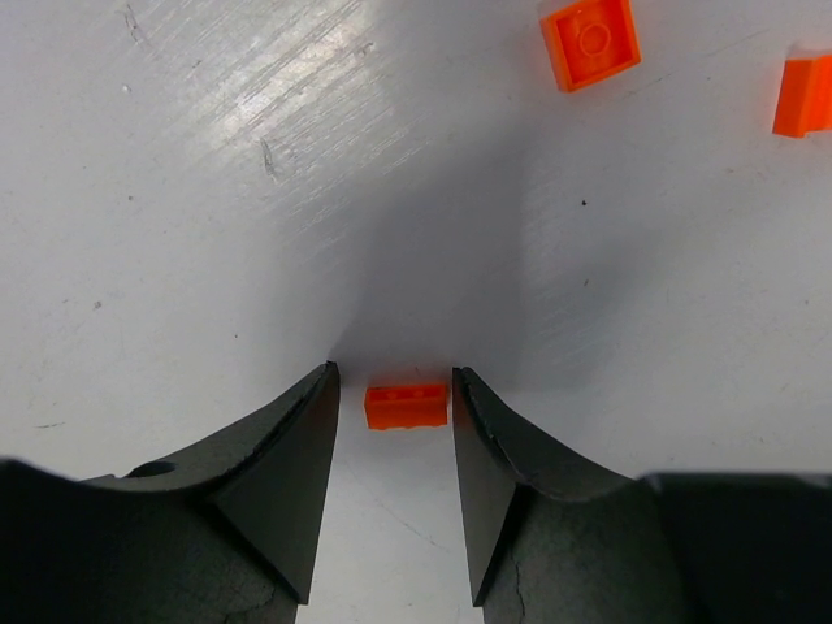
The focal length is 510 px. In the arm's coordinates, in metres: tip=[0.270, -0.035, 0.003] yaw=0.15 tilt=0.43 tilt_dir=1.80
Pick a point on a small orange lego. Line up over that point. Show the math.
Small orange lego: at (590, 38)
Where the gripper would land: (394, 371)
Offset right in the picture ≈ 0.043 m
Offset up in the picture ≈ 0.088 m
Picture right, in the arm's axes = (cos(yaw), sin(yaw)) = (cos(0.15), sin(0.15)) = (0.989, 0.149)
Picture up, in the arm's axes = (-sin(yaw), cos(yaw)) = (-0.149, 0.989)
Move = offset right × picture right + offset up × picture up = 0.043 × (0.989, 0.149) + 0.088 × (-0.149, 0.989) = (0.029, 0.093) m
Target = tip + move = (0.270, -0.035) + (0.029, 0.093) = (0.299, 0.058) m
Length of the move = √(0.029² + 0.093²) = 0.097 m
Lined up before moving (within 0.02 m)? 0.097 ≥ 0.02, so no
